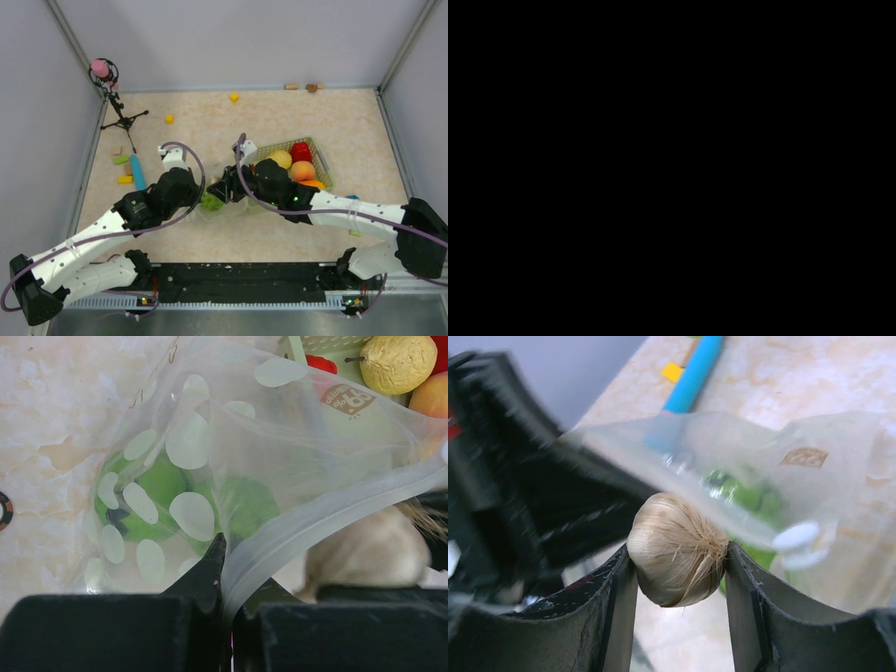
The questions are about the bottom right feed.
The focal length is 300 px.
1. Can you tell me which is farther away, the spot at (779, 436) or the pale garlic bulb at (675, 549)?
spot at (779, 436)
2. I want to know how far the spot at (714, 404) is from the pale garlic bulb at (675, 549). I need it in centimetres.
34.3
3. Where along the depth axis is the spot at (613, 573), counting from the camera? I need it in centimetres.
10.0
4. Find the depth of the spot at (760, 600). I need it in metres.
0.079
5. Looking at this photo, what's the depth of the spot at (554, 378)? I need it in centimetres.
56.6
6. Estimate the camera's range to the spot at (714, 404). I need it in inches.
16.6
